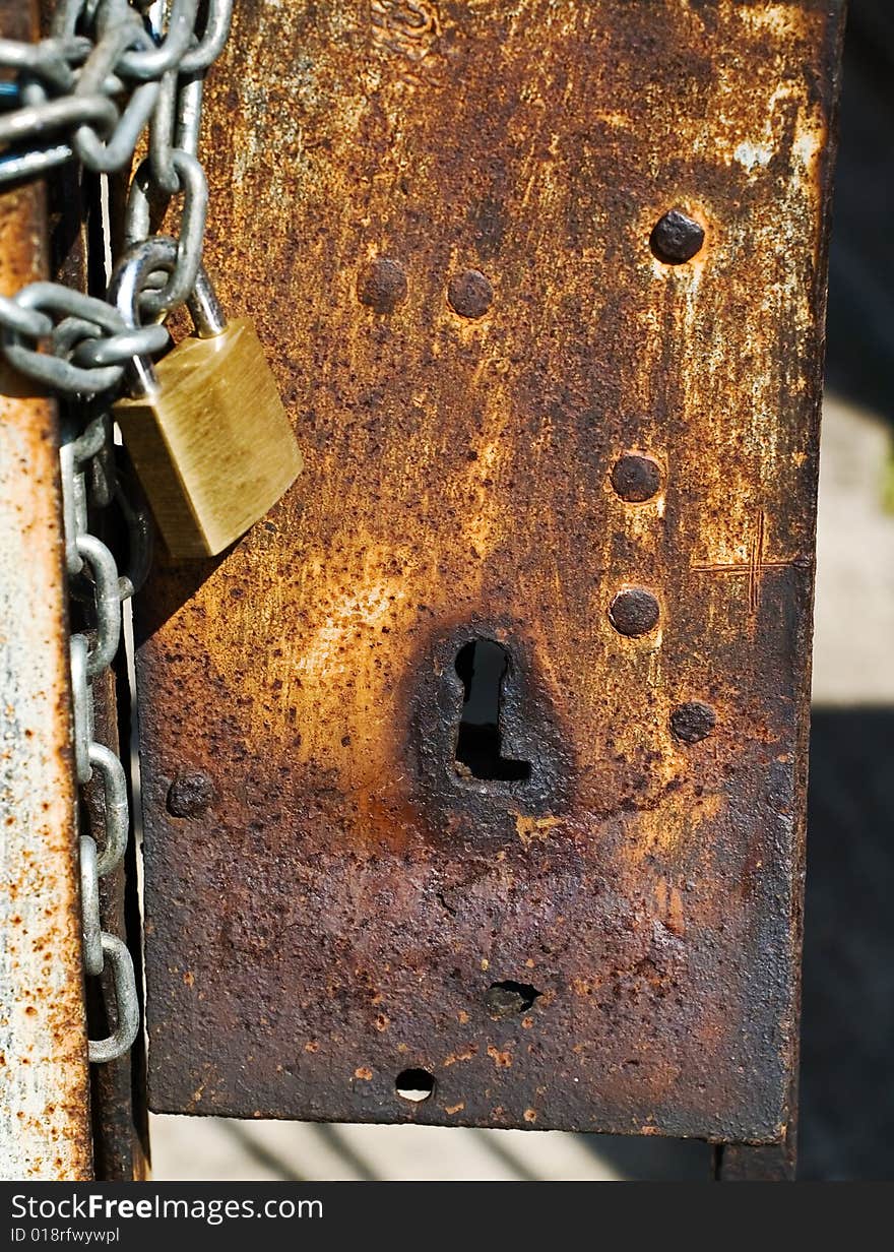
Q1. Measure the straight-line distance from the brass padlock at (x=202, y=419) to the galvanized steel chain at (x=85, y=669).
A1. ~2.6 inches

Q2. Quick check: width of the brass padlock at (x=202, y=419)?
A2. ~1.5 inches

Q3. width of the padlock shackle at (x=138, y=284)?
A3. ~0.9 inches

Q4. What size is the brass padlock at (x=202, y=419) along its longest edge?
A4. ~3.0 inches

